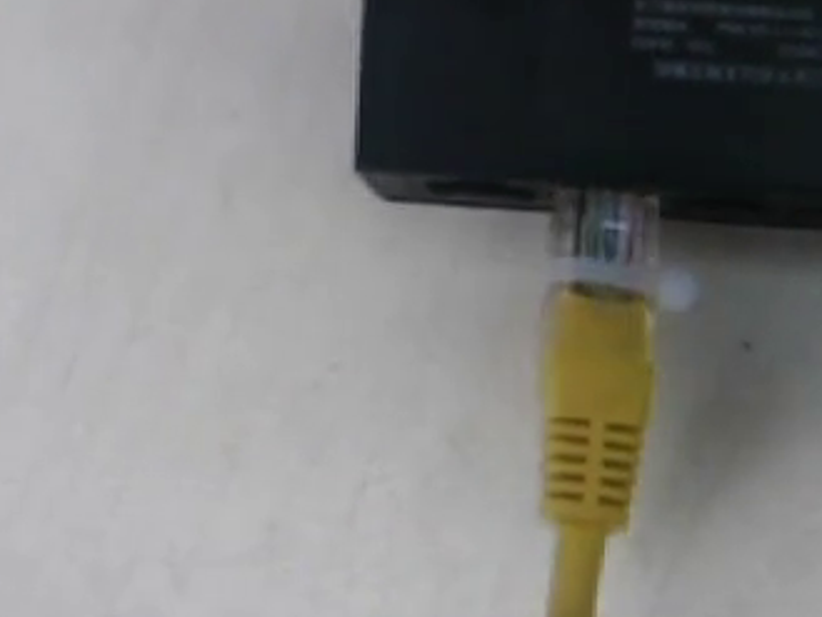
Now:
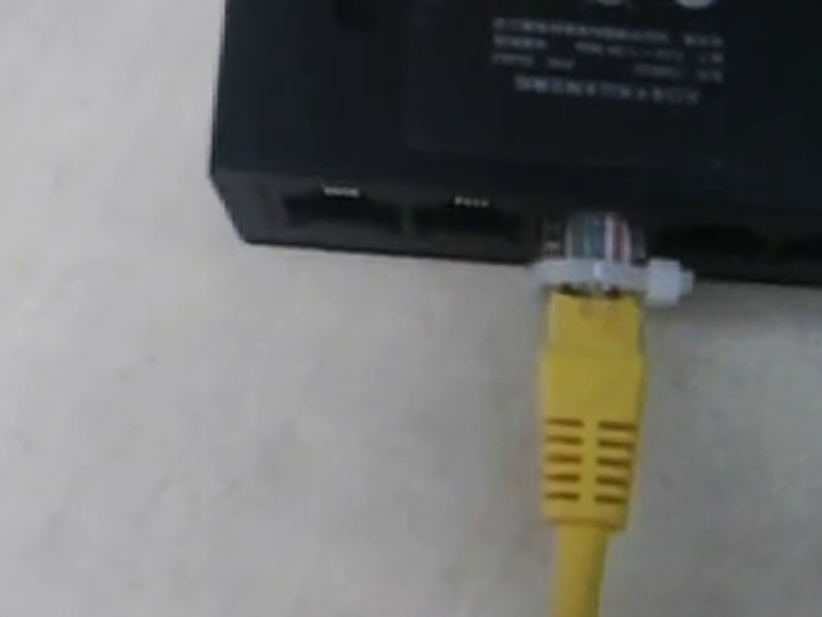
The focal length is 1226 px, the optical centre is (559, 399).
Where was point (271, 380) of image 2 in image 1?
[451, 376]
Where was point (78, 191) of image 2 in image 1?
[244, 204]
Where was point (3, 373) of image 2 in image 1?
[202, 392]
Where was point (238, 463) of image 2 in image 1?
[430, 458]
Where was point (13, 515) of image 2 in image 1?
[232, 525]
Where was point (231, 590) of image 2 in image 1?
[438, 577]
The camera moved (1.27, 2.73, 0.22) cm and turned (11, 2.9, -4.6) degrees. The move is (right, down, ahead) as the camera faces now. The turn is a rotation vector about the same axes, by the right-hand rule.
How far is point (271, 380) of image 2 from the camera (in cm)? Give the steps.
Same point in image 1: (451, 376)
Lens distortion: small
Corrected for the turn = (451, 376) rotated by (-11, -2.9, 4.6) degrees = (379, 602)
Parallax in y = 602 - 380 = 222 px
Pixels from centre = 602 - 399 = 203 px
Depth = (focal length * move down - pixels from centre * move ahead) / parallax = (1226 * 2.73 - 203 * 0.22) / 222 = (3346.98 - 44.66) / 222 = 3302.32 / 222 = 14.9 cm
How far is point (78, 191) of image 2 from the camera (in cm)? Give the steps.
Same point in image 1: (244, 204)
Lens distortion: small
Corrected for the turn = (244, 204) rotated by (-11, -2.9, 4.6) degrees = (189, 413)
Parallax in y = 413 - 191 = 222 px
Pixels from centre = 413 - 399 = 14 px
Depth = (focal length * move down - pixels from centre * move ahead) / parallax = (1226 * 2.73 - 14 * 0.22) / 222 = (3346.98 - 3.08) / 222 = 3343.9 / 222 = 15.1 cm
